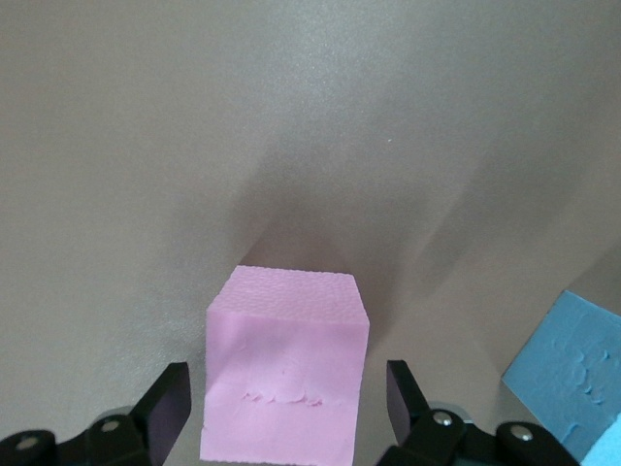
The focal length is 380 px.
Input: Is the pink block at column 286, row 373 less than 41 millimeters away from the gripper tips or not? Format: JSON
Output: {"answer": true}
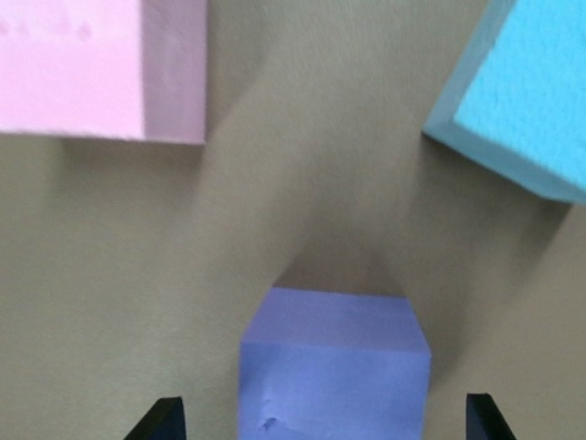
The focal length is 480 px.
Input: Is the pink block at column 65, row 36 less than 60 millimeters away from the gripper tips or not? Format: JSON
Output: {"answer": false}
